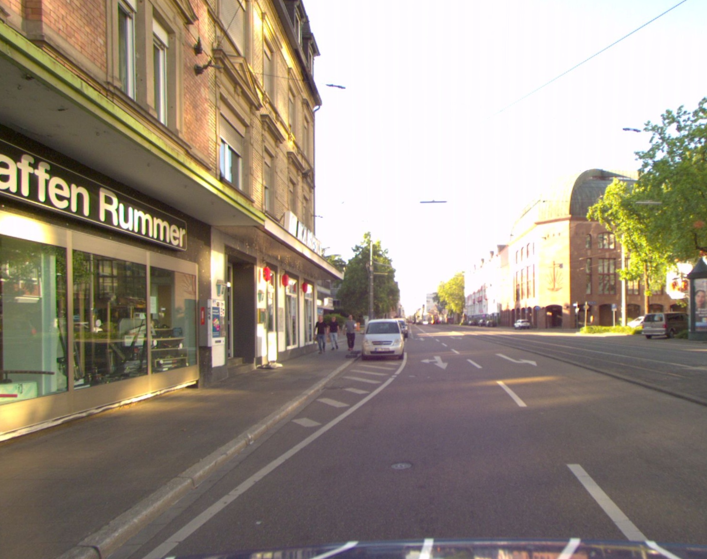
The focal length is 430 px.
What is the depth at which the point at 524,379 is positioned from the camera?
10.5 metres

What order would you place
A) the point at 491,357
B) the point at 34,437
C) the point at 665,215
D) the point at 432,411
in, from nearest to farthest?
the point at 34,437
the point at 432,411
the point at 491,357
the point at 665,215

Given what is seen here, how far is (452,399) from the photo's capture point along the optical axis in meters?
8.40

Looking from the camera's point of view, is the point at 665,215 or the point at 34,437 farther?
the point at 665,215

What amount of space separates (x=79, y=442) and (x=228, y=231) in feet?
18.0

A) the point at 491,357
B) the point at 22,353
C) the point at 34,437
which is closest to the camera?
the point at 34,437

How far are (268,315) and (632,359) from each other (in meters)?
12.7

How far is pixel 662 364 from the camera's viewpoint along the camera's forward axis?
11726 mm

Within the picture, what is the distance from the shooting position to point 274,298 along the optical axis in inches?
620

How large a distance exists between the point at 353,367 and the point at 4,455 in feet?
35.2

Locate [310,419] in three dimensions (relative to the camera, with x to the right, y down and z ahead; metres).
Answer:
(-0.69, 2.44, 7.59)

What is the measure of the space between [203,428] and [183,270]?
3810 millimetres

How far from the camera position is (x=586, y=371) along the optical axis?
11.0 meters

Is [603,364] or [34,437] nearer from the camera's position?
[34,437]

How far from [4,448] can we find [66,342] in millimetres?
2515

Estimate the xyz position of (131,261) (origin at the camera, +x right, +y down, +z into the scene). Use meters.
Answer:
(-3.51, -0.24, 7.92)

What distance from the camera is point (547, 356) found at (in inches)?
609

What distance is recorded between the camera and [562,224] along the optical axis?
59.7 metres

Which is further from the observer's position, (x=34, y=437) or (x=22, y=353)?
(x=22, y=353)

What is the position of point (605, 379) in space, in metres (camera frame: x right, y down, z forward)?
(6.32, 2.46, 9.66)

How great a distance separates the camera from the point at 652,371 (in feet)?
34.1

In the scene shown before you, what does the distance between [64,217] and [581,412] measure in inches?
316

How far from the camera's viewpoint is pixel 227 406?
8.63 m
